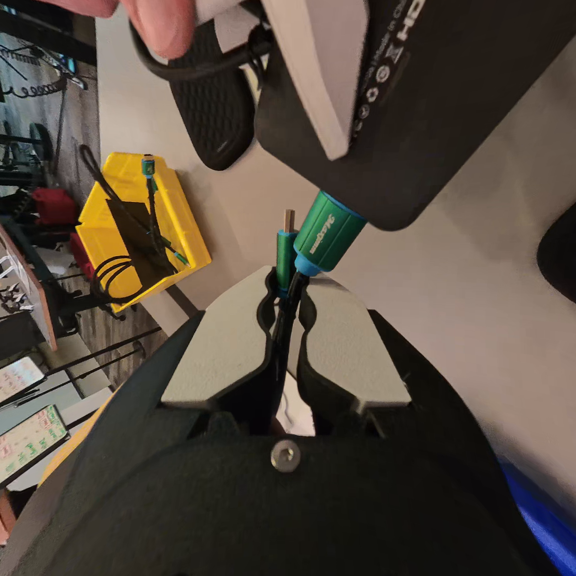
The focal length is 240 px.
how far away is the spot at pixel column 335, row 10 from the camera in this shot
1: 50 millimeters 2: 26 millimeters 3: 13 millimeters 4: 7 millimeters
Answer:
1
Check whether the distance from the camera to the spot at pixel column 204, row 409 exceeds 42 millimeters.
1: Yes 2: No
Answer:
1
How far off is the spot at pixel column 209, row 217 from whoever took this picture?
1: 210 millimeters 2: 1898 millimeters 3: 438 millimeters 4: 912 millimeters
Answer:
3
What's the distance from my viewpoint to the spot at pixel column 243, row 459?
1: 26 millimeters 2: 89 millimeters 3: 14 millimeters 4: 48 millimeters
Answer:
4
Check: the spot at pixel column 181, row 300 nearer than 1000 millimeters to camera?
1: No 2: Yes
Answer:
2
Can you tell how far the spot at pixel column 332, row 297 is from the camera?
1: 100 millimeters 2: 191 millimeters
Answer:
1
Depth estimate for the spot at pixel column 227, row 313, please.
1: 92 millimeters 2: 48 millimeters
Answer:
1
